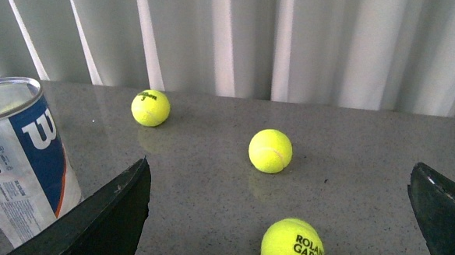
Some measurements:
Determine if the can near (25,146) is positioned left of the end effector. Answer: Yes
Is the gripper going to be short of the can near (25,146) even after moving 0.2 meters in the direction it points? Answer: No
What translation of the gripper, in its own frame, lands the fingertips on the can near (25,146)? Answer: Left 0.185 meters; down 0.083 meters; forward 0.115 meters
